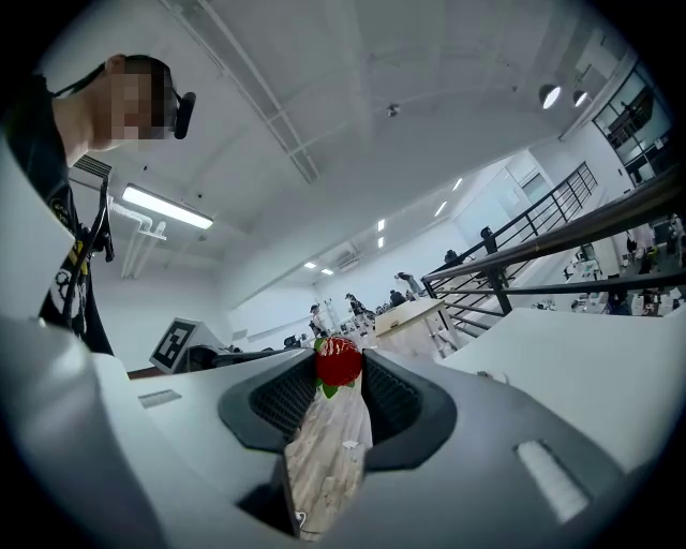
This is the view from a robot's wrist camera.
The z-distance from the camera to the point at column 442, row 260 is 17.2 ft.
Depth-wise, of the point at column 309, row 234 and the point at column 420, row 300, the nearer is the point at column 420, row 300.
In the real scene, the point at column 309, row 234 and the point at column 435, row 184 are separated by 7.7 ft, point to point.
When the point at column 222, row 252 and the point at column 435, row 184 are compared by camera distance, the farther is the point at column 222, row 252.
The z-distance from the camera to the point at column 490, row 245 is 7.3 ft.
